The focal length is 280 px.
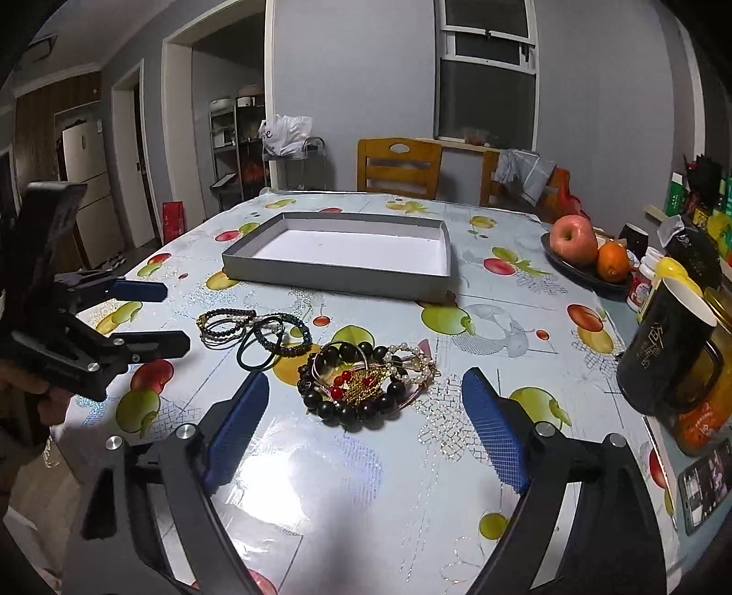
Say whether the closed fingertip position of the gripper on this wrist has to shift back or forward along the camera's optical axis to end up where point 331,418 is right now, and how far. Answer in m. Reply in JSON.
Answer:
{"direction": "forward", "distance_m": 0.063}

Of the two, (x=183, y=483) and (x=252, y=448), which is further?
(x=252, y=448)

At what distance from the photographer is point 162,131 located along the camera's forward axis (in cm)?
158.4

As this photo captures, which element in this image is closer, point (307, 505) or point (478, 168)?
point (307, 505)

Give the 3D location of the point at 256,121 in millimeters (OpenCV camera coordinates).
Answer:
(-1027, -1717, 2181)

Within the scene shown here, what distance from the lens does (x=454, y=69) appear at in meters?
1.020

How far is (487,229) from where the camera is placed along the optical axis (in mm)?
527

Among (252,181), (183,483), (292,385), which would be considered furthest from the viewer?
(252,181)

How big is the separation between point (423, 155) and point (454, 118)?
0.340m

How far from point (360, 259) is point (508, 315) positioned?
0.214m

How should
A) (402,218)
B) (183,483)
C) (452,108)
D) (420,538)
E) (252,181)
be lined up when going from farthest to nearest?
(252,181), (452,108), (402,218), (420,538), (183,483)

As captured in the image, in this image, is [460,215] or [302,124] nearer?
[460,215]

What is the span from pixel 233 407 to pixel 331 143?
1.559 m

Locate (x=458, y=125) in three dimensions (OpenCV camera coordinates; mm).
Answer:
(491, -904, 1193)

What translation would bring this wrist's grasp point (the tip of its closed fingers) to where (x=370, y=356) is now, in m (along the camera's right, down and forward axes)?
(0.005, 0.012, 0.110)

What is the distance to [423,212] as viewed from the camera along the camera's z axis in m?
0.609

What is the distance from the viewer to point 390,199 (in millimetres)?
694

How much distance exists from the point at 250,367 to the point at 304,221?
13.10 inches

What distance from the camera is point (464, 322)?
28.5 centimetres

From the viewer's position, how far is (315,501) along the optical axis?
13.9 centimetres

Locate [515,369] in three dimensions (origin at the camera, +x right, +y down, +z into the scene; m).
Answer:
(0.140, 0.063, 0.227)

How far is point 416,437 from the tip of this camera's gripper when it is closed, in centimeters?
8.6

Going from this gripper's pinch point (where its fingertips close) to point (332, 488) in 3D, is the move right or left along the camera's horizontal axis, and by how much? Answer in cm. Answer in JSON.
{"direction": "left", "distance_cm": 2.0}

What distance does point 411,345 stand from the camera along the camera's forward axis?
0.258 metres

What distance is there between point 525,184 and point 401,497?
1.270 meters

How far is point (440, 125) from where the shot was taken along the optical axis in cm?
122.1

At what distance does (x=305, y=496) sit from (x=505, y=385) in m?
0.180
